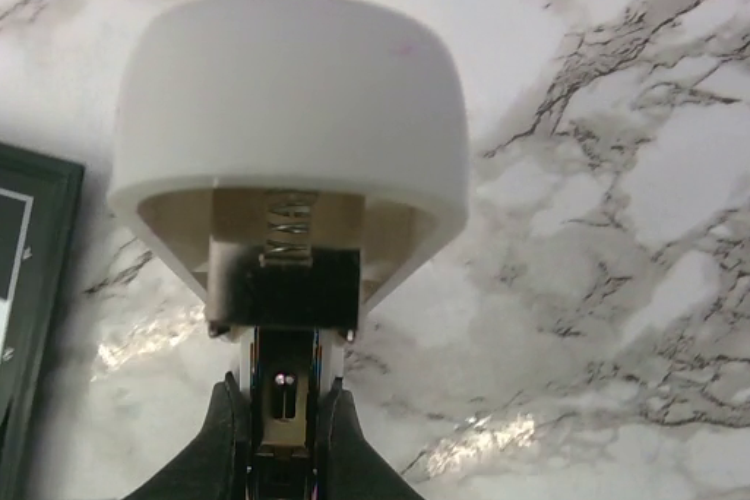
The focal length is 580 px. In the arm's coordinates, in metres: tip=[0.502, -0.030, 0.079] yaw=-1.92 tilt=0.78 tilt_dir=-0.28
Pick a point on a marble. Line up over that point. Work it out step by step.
Marble: at (581, 358)
Going straight down, the gripper lands at: (311, 363)
Gap right in the picture: about 0.096 m
Gap up in the picture: about 0.002 m
Picture right, in the arm's axes = (cos(yaw), sin(yaw)) = (cos(-1.92), sin(-1.92)) = (-0.342, -0.940)
Picture up, in the arm's axes = (-sin(yaw), cos(yaw)) = (0.940, -0.342)
Move = gap right * picture right + gap up * picture up = 0.096 * (-0.342, -0.940) + 0.002 * (0.940, -0.342) = (-0.031, -0.091) m
New position = tip + move = (0.502, -0.030) + (-0.031, -0.091) = (0.471, -0.121) m
Distance to move = sqrt((-0.031)^2 + (-0.091)^2) = 0.096 m
Lined up before the move (within 0.02 m)? 0.096 >= 0.02, so no
